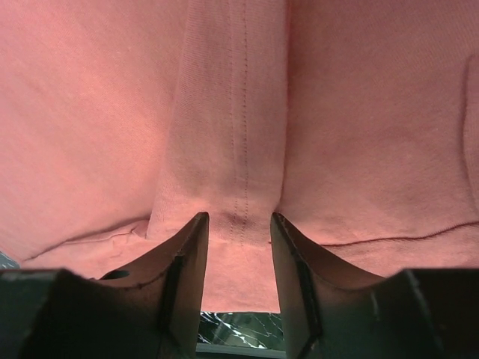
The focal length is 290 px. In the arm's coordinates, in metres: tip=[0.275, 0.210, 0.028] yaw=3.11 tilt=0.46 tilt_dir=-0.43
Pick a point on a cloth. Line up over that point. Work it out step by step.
Cloth: at (326, 114)
Where the gripper would land: (244, 211)
Error right in the image ~ 0.031 m
Error up in the image ~ 0.059 m
Image right, in the arm's axes = (cos(yaw), sin(yaw)) = (cos(3.11), sin(3.11)) = (-1.000, 0.032)
Image up, in the arm's axes = (-sin(yaw), cos(yaw)) = (-0.032, -1.000)
Move = error right * image right + error up * image up = 0.031 * (-1.000, 0.032) + 0.059 * (-0.032, -1.000) = (-0.033, -0.058) m
Goal = tip + move = (0.275, 0.210) + (-0.033, -0.058) = (0.242, 0.152) m
Length of the move = sqrt((-0.033)**2 + (-0.058)**2) = 0.067 m
Lined up before the move (within 0.02 m)? 0.067 >= 0.02, so no
